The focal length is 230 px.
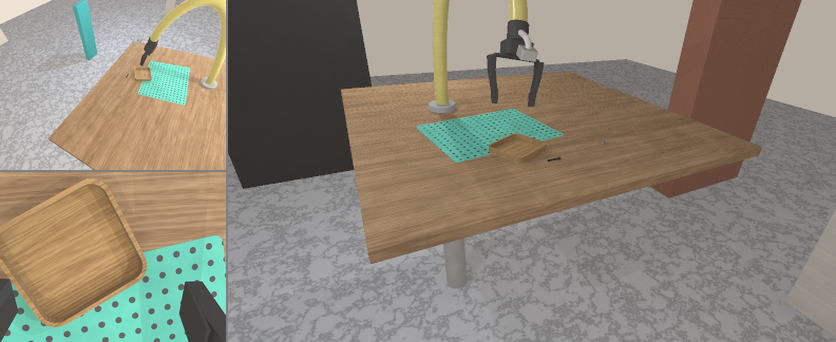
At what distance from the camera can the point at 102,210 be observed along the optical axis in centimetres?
23.3

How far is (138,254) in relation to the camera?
23.5 cm

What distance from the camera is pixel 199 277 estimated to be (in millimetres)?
268

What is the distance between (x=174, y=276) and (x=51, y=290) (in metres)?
0.14

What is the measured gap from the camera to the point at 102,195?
231mm

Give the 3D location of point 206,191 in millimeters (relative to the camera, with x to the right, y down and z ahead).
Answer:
(102, -71, 251)

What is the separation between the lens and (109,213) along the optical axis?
0.23 meters

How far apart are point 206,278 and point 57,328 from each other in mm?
182

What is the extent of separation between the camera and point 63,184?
226 mm

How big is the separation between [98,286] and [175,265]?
0.09 metres

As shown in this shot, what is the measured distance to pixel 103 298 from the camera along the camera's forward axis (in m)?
0.24

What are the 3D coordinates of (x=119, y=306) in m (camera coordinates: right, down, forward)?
(0.007, 0.056, 0.259)

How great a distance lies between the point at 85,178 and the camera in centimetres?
22.8

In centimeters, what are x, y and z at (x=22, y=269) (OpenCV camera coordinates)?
(-9.1, 1.3, 23.1)

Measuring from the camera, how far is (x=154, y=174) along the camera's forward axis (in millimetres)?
239

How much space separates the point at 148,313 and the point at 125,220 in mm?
113
